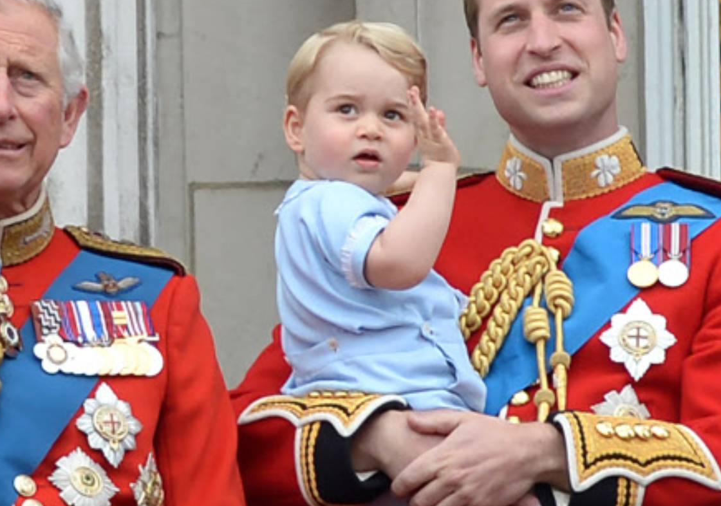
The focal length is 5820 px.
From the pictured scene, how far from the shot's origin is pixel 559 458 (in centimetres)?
852

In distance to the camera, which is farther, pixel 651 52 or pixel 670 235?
pixel 651 52

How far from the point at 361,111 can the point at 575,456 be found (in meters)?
0.95

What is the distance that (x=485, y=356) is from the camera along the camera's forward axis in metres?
9.06

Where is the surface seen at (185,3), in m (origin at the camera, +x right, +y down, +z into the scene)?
(-0.38, -0.54, 12.63)

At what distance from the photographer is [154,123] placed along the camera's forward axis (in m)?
12.3

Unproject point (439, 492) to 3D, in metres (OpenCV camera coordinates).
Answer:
(0.12, 0.35, 8.54)

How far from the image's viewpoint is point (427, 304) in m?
8.98

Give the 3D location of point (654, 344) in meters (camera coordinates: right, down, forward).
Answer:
(0.45, 0.14, 8.84)

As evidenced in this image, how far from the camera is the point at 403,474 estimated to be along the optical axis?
8562 mm

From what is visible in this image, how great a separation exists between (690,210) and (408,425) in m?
0.71

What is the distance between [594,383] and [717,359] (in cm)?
25

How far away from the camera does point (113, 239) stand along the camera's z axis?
10388 mm

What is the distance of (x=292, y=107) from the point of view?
30.6 ft

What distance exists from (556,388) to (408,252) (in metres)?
0.36

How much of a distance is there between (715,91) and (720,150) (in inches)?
5.0

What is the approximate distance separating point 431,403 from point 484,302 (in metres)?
0.39

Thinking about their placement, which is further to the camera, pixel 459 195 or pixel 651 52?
pixel 651 52

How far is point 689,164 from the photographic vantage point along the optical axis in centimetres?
1225

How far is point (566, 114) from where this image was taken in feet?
30.3

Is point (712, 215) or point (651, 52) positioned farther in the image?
point (651, 52)
